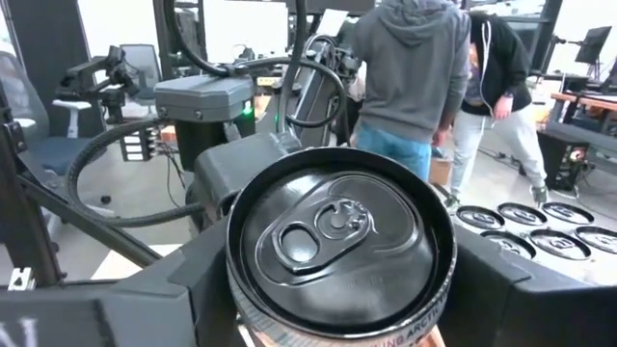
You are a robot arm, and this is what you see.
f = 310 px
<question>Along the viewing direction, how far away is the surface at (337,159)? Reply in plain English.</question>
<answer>The surface at (337,159) sits 3.7 inches from the camera.</answer>
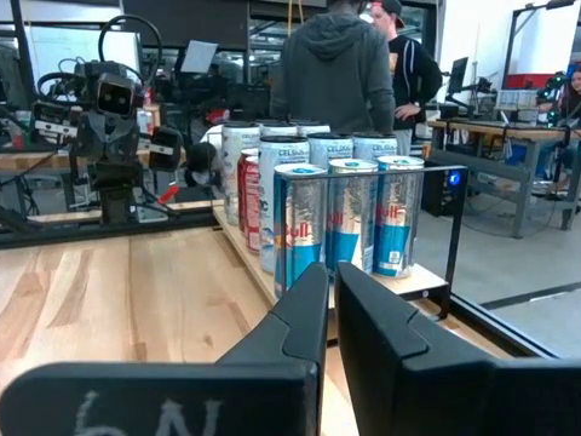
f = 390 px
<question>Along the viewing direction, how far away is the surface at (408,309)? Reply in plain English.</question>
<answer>The surface at (408,309) sits 3.0 inches from the camera.</answer>
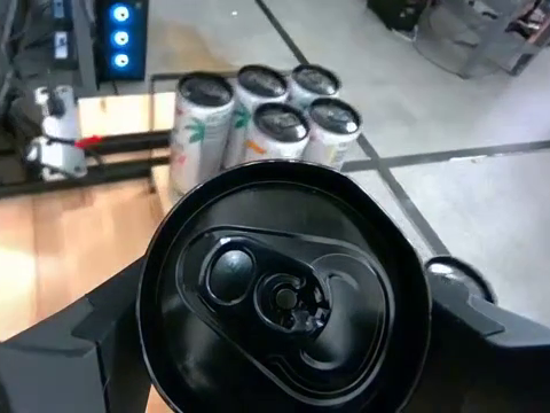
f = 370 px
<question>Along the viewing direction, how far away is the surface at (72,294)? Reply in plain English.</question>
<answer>The surface at (72,294) sits 15.4 inches from the camera.</answer>
